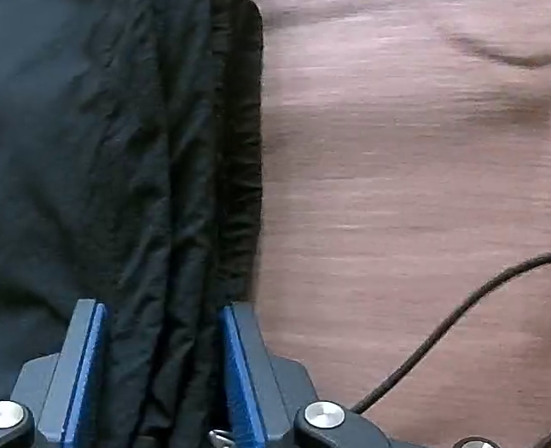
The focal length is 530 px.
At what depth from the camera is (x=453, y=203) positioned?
0.495ft

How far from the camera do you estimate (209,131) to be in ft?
0.469

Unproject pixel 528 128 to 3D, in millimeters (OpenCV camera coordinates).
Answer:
(75, -26, 147)

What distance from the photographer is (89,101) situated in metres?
0.146

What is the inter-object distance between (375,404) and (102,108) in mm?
111

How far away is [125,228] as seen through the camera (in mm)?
134

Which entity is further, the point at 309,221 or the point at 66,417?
the point at 309,221

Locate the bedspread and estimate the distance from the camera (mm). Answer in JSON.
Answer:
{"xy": [550, 34], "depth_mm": 150}

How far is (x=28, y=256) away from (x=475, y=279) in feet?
0.413

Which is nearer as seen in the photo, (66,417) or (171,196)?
(66,417)

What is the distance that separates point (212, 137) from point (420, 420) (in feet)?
0.309

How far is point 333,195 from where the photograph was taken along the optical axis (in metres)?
0.166

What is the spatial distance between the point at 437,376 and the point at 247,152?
84 millimetres

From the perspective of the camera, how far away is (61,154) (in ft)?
0.478

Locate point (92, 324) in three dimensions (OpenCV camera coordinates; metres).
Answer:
(-0.037, 0.021, 0.106)

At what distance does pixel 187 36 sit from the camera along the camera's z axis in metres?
0.148

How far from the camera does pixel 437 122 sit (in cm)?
15.9
